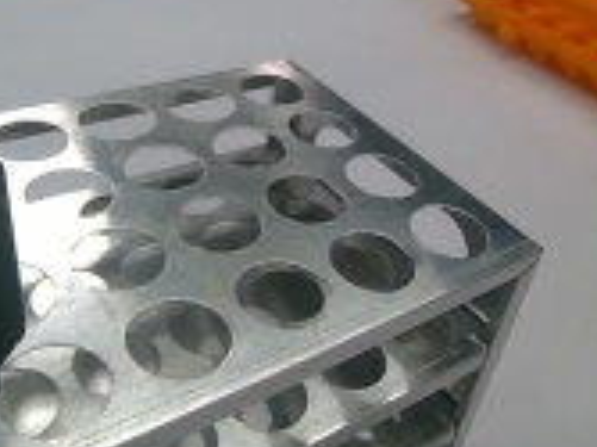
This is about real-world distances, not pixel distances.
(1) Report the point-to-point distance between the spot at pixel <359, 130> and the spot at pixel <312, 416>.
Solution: roughly 79 millimeters
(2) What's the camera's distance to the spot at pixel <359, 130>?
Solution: Close to 207 millimeters.
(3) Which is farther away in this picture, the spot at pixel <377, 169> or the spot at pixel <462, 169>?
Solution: I think the spot at pixel <462, 169>.
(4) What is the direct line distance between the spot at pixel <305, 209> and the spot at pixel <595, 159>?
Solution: About 229 millimeters, straight-line.
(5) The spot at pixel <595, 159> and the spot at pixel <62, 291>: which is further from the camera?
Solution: The spot at pixel <595, 159> is the more distant one.
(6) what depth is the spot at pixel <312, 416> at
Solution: Looks like 165 millimeters.
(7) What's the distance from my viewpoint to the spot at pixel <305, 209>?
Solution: Depth: 182 millimeters.
